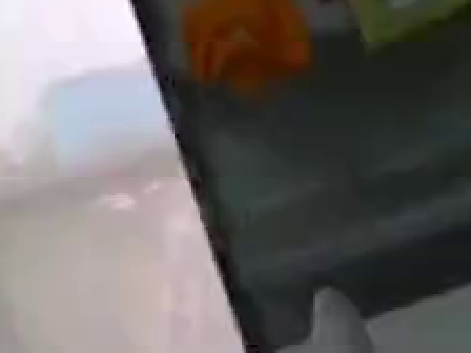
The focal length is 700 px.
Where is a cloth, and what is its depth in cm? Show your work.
Position in the image: (244, 28)
Opposite edges: (188, 51), (305, 25)
Apparent span = √((305 - 188)² + (51 - 25)²) = 120 px
Real span ≈ 18.3 cm
Distance from the camera = focal length × real span / apparent span = 700 × 18.3 / 120 = 106.8 cm
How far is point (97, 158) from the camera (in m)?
1.606
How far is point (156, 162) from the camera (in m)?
1.621
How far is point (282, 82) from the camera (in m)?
1.439
